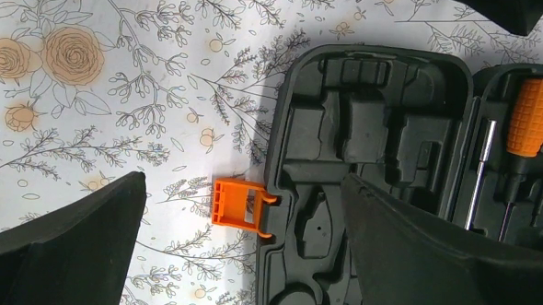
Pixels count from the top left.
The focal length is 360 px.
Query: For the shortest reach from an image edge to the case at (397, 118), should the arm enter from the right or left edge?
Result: right
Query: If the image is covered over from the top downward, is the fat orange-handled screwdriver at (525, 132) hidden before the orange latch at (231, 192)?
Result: yes
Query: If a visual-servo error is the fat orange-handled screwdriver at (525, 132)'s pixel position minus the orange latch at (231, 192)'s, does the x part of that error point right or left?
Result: right
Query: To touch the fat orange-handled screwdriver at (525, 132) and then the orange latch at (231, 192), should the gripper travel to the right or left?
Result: left
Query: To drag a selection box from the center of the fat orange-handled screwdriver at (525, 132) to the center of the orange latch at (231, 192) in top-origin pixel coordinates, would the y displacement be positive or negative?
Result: positive
